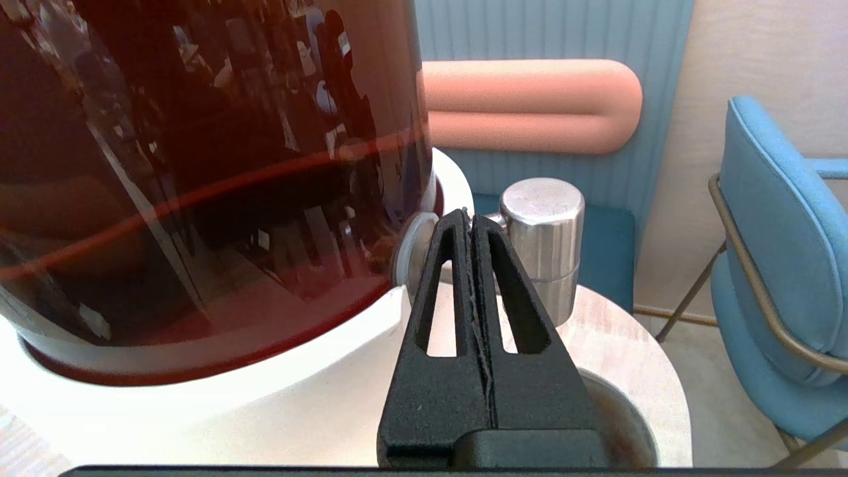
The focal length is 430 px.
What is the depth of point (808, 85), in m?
0.878
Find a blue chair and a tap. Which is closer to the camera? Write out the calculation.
Blue chair: at (782, 264), depth: about 60.4 cm
Tap: at (543, 244), depth: about 11.9 cm
Comparison: 11.9 < 60.4
Closer: tap
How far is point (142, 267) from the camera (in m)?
0.108
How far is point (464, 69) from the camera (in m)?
1.058
